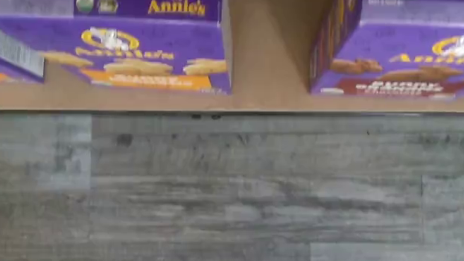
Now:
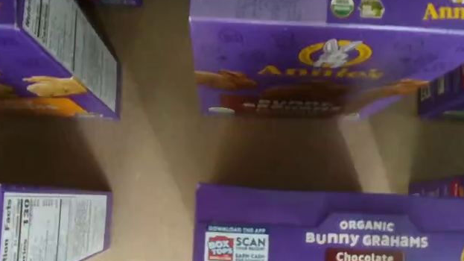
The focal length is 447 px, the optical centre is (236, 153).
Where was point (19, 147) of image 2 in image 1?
hidden
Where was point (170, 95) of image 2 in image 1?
out of view
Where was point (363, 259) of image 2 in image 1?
out of view
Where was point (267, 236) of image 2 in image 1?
out of view
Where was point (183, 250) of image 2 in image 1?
[291, 97]
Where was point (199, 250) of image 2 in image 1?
out of view
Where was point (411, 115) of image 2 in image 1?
out of view
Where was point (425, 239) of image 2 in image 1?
out of view
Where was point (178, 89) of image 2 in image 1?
out of view
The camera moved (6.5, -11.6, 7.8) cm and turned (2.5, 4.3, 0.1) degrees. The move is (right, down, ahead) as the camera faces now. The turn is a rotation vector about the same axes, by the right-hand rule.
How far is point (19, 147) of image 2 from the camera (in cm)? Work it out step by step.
Match in image 1: hidden, so can't triangulate
Depth by eye ≈ 37.2 cm
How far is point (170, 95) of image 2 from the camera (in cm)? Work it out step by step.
Match in image 1: out of view, so can't triangulate
Depth by eye ≈ 38.3 cm
